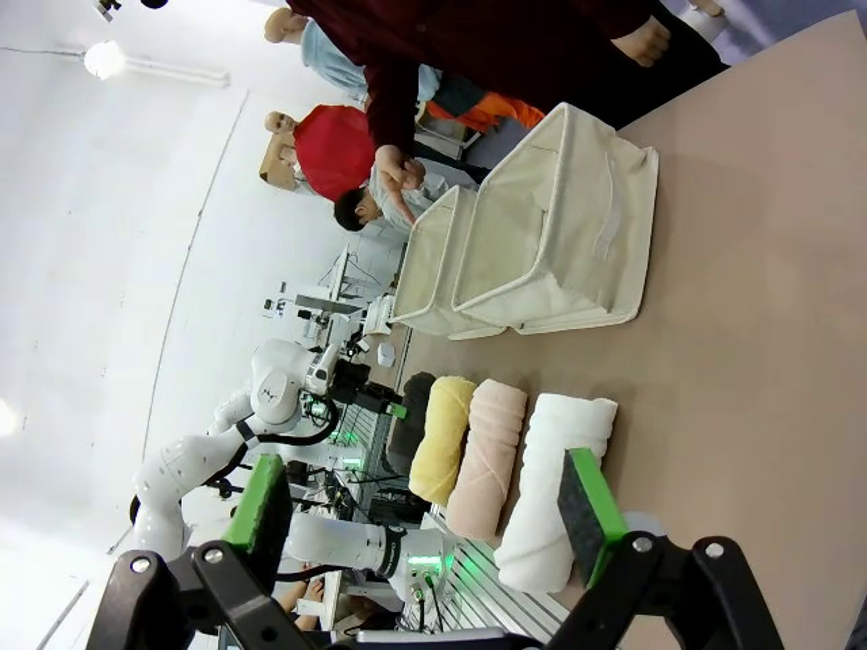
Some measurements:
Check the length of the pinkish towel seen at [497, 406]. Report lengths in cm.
21.4 centimeters
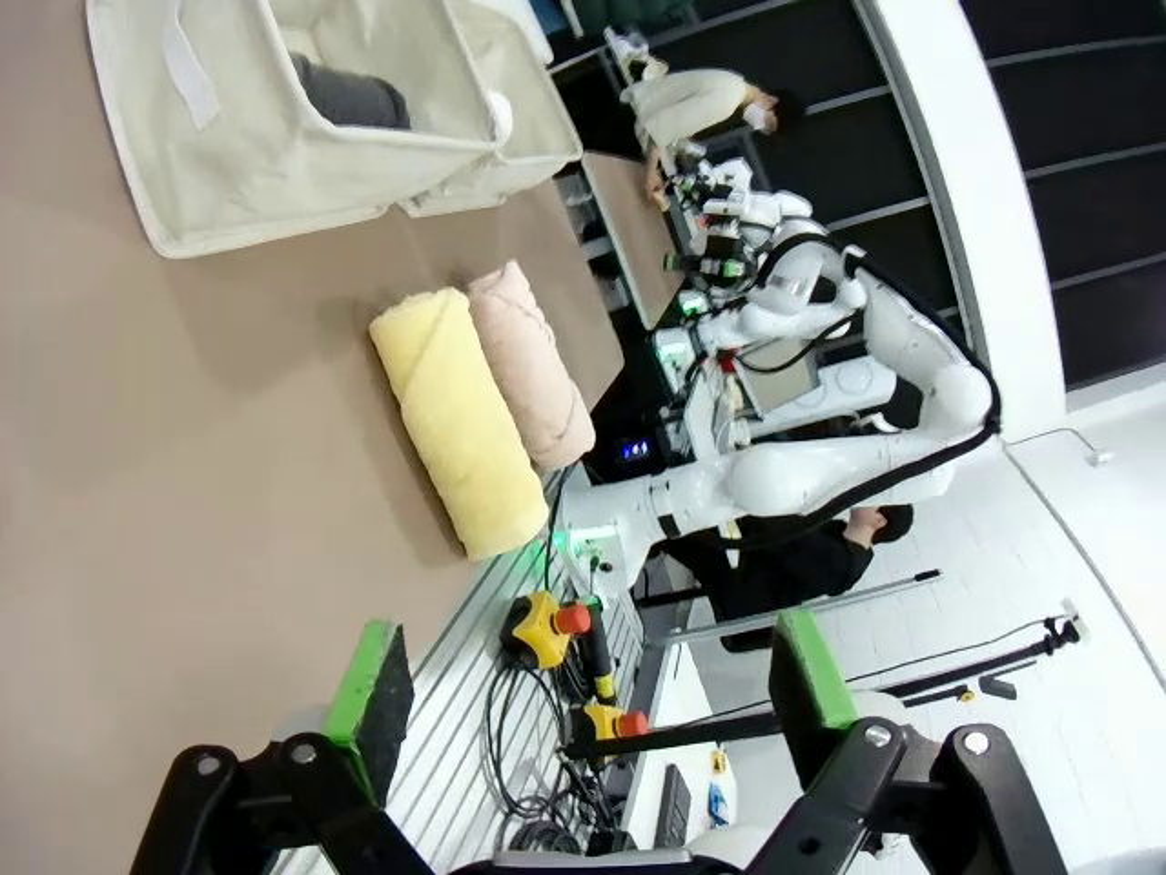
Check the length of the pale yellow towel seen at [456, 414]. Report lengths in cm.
21.0 centimeters
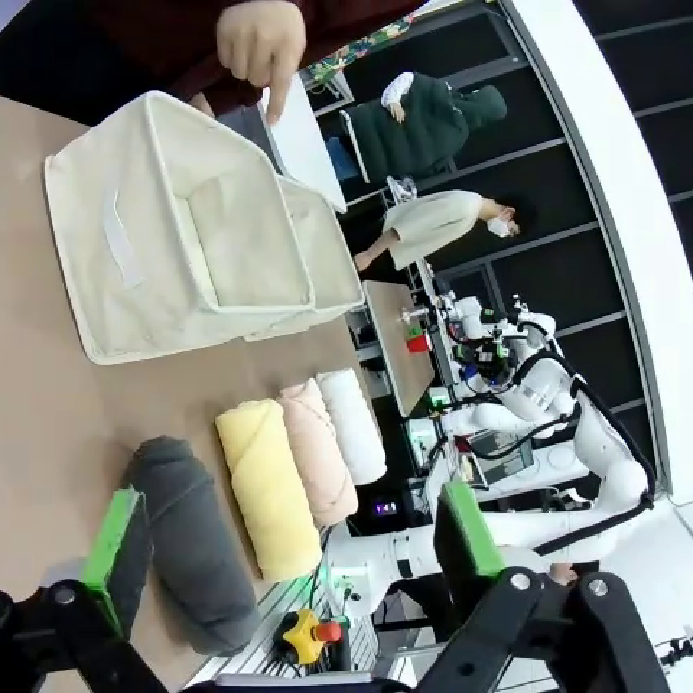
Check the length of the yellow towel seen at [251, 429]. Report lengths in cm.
21.0 centimeters
